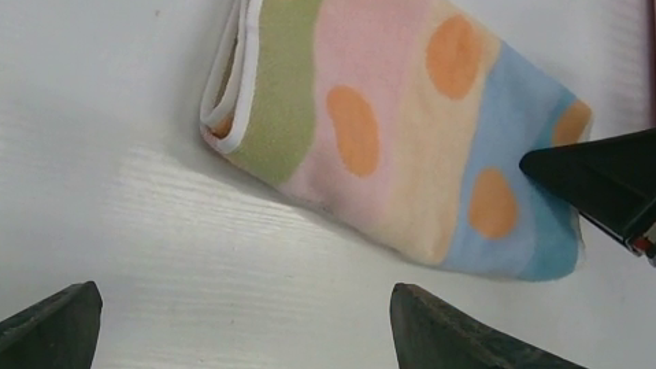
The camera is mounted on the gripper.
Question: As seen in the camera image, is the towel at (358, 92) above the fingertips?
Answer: Yes.

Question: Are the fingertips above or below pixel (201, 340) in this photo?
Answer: In the photo, the fingertips are above pixel (201, 340).

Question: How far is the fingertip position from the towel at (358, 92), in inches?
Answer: Looks like 6.3 in.

